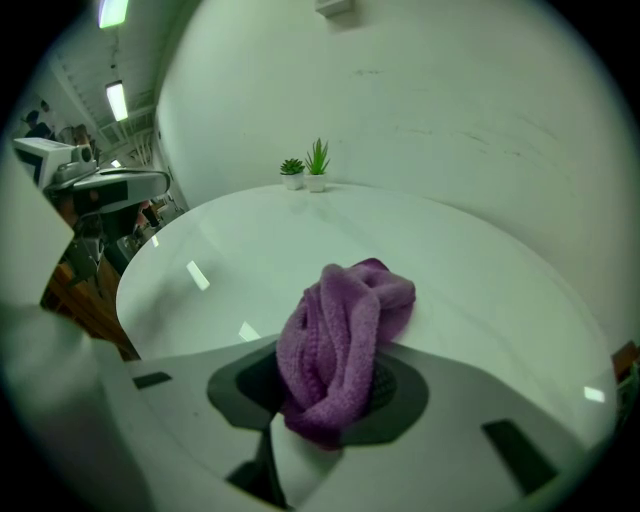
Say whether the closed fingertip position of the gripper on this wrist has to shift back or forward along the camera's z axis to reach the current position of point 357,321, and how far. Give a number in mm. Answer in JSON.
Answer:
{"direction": "back", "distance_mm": 32}

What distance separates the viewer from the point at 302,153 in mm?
468

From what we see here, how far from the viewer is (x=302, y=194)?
15.31 inches

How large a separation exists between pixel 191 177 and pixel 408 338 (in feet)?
7.240

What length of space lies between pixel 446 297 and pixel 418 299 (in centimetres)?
3.5

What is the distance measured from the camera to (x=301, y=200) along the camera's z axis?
1.166 feet

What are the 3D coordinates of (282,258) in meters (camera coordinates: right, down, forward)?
(-0.052, 0.001, 0.197)

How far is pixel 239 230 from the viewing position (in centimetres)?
26.8

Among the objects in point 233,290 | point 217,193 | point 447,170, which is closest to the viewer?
point 233,290

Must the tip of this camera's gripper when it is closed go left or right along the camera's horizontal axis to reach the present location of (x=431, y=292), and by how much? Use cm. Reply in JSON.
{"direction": "right", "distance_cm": 12.4}

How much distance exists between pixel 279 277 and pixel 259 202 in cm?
29.2

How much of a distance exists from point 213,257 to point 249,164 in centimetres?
67.1

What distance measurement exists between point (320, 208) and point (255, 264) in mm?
184

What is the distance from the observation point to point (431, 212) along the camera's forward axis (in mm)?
279

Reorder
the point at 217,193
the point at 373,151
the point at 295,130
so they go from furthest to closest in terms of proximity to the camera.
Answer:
the point at 217,193 > the point at 295,130 > the point at 373,151

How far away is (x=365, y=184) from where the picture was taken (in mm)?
417

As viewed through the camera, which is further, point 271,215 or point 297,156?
point 297,156

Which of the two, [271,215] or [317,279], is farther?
[271,215]

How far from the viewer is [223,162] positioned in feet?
2.530

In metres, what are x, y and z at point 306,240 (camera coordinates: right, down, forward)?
(-0.022, -0.026, 0.224)

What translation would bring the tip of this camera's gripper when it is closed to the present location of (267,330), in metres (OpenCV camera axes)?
(-0.042, 0.012, 0.018)

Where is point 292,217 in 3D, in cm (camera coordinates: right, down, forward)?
(-5.6, -7.9, 28.6)

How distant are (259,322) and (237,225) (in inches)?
9.11

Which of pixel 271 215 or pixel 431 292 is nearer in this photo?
pixel 431 292

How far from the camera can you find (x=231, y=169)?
2.503ft

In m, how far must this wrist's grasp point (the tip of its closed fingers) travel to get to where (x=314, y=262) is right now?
0.094

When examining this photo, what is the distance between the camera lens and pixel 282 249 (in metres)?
0.211
